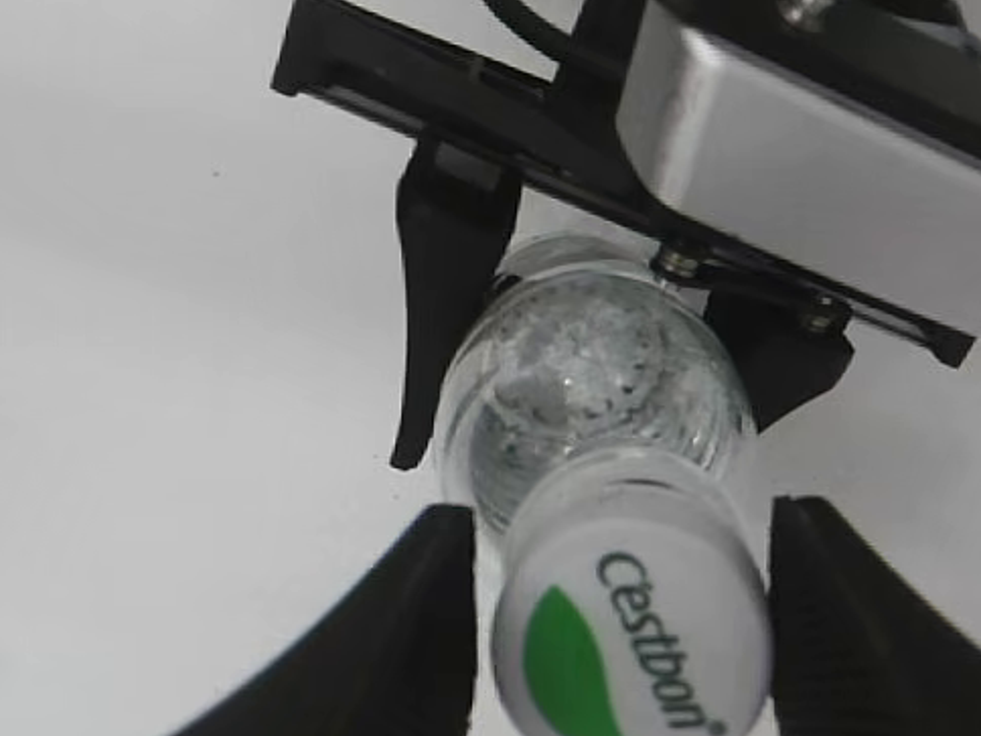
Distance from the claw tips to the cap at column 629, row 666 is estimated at 1.6 cm.
